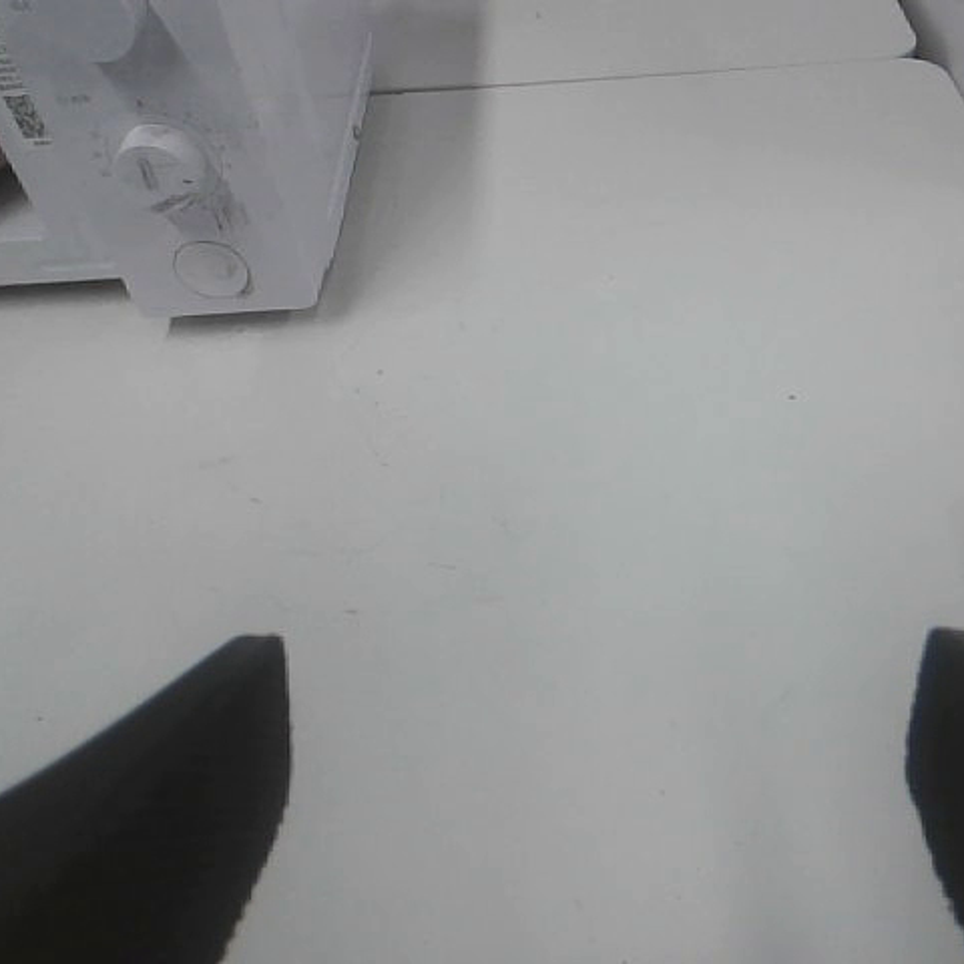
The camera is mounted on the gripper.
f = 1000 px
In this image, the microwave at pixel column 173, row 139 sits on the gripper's left.
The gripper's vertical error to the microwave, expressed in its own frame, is 4 cm up.
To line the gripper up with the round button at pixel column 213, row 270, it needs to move 19 cm left.
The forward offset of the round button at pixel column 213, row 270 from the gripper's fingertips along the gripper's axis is 41 cm.
